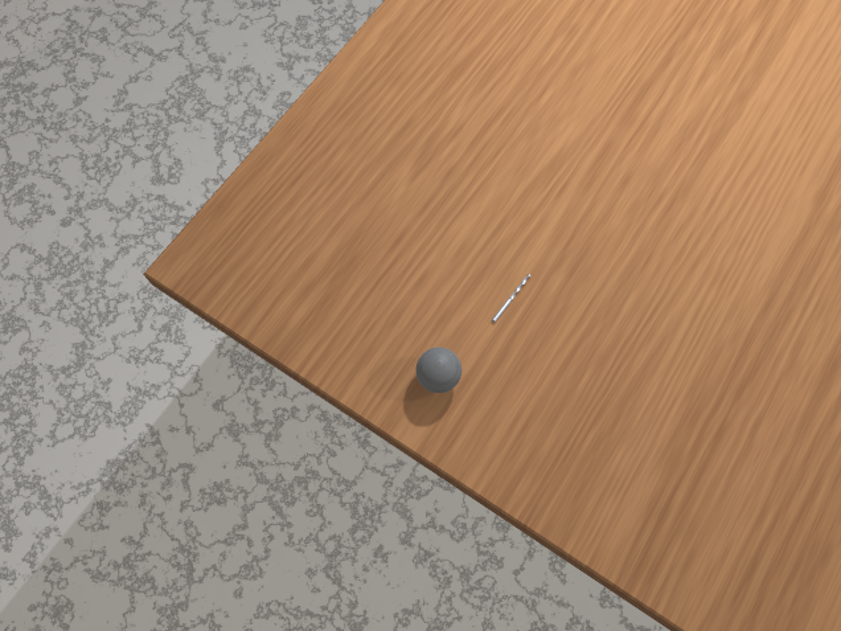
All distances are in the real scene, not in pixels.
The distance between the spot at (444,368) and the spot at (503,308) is 95 millimeters.
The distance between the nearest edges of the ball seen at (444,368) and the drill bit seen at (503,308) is 55 millimeters.
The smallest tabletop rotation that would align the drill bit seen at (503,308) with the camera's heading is 37 deg.
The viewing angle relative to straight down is 22 deg.
